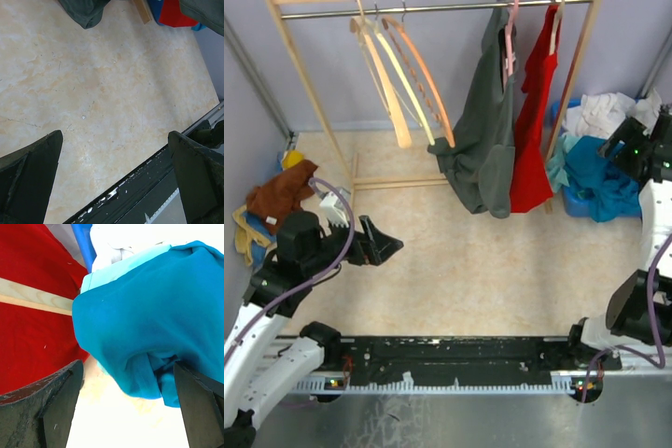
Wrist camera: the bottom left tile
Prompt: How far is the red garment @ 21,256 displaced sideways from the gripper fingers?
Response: With respect to the gripper tips, the lateral displacement of the red garment @ 21,256 is 7.5 in left.

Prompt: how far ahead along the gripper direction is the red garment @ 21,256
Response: The along-axis distance from the fingertips to the red garment @ 21,256 works out to 9.0 in.

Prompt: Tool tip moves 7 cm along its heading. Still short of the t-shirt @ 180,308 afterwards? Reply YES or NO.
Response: NO

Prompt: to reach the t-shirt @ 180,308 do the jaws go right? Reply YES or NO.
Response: YES

